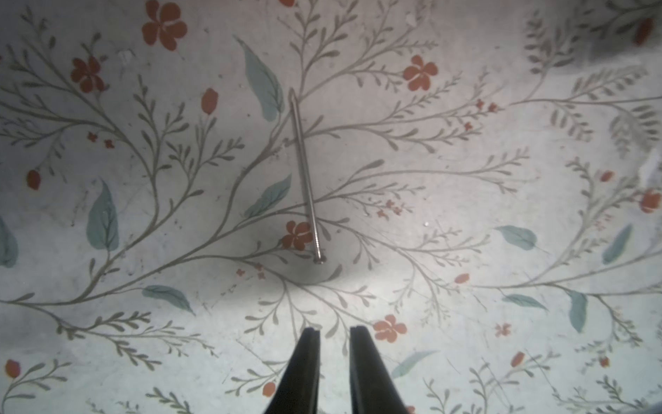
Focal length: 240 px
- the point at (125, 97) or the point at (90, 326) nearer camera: point at (125, 97)
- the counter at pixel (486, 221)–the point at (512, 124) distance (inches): 1.8
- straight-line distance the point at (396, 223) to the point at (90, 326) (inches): 6.4
